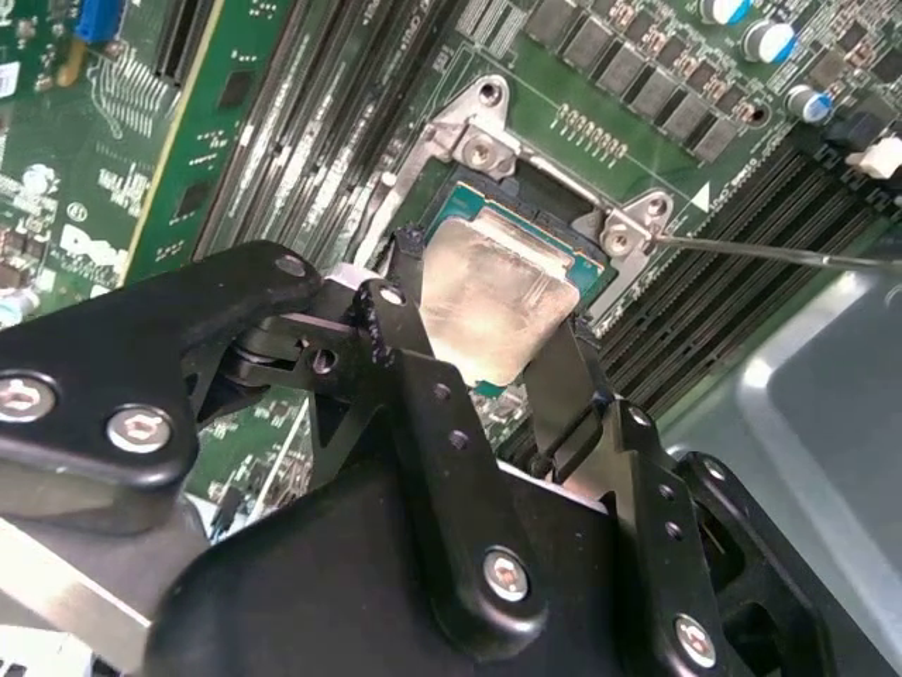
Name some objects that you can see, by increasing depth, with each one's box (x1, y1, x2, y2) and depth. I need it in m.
- green motherboard: [0, 0, 902, 505]; 0.119 m
- black memory slot: [155, 0, 213, 86]; 0.124 m
- cylindrical capacitor: [743, 20, 798, 63]; 0.125 m
- white plastic connector: [847, 135, 902, 179]; 0.130 m
- cylindrical capacitor: [786, 85, 833, 124]; 0.134 m
- gray metal panel: [664, 274, 902, 673]; 0.160 m

